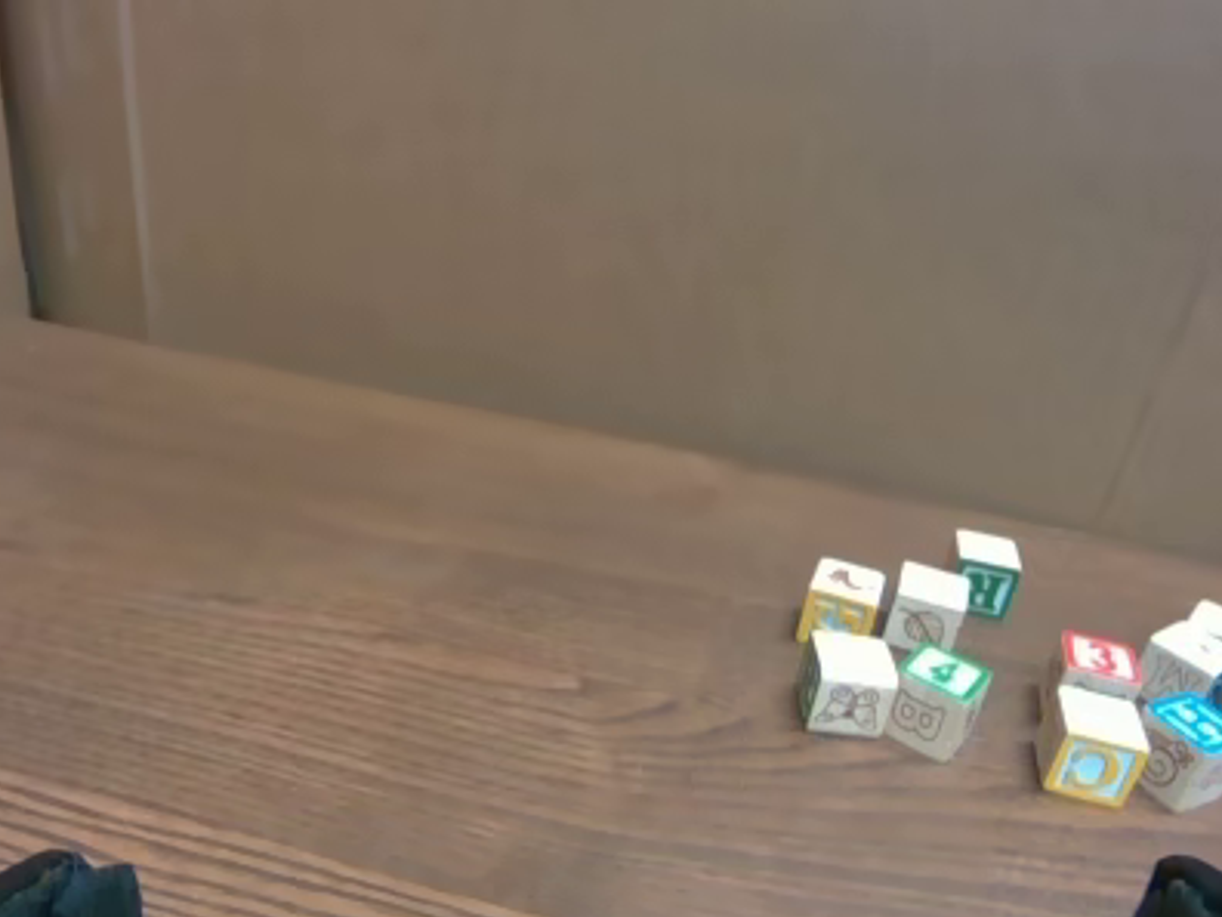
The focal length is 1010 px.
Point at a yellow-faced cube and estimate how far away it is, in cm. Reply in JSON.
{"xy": [1090, 745], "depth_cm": 37.2}
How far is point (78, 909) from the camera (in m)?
0.087
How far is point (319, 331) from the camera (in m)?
0.699
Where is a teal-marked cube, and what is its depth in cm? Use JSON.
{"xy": [985, 554], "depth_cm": 48.5}
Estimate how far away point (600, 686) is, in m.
0.408
